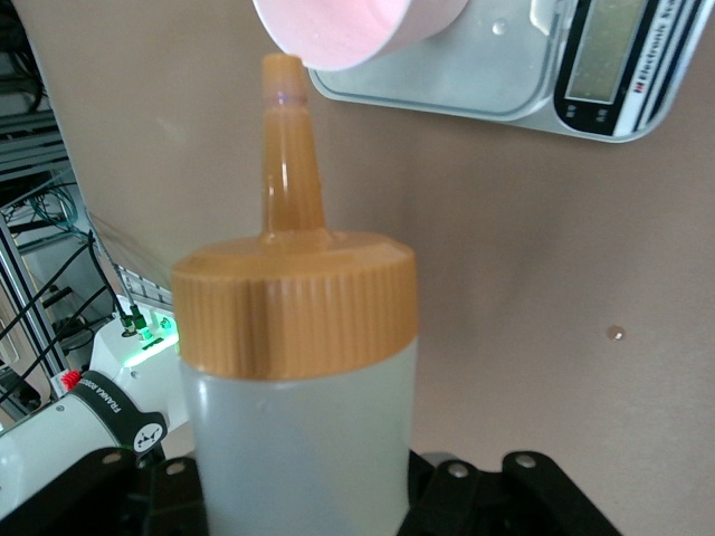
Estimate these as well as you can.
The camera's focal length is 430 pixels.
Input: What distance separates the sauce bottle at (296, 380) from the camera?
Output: 7.3 cm or so.
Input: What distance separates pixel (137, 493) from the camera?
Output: 10.3 cm or so.
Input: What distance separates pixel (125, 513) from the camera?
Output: 9.7 cm or so.
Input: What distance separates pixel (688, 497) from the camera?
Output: 29.7 cm or so.
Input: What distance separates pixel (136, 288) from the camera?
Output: 64.1 cm or so.
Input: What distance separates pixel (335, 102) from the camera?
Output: 31.9 cm or so.
